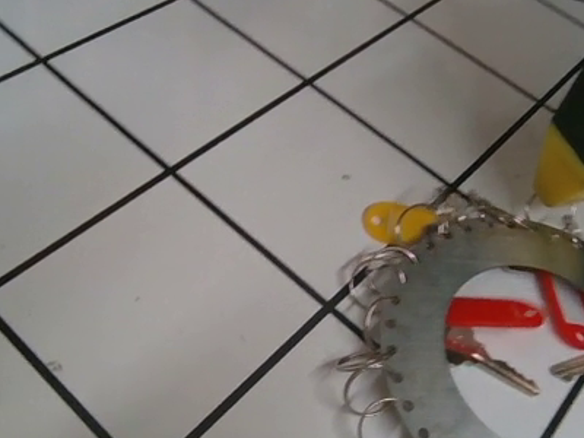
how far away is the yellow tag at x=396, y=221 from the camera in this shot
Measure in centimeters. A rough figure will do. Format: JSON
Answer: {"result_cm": 28}
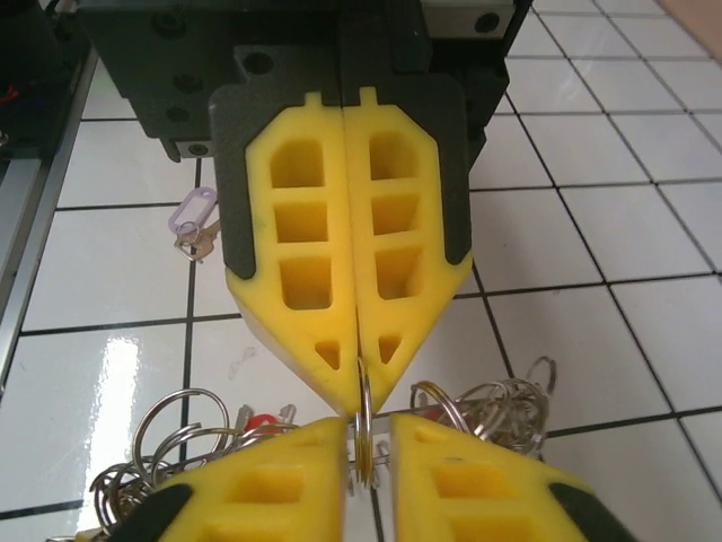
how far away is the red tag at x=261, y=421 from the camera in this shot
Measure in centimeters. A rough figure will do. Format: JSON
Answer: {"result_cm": 25}
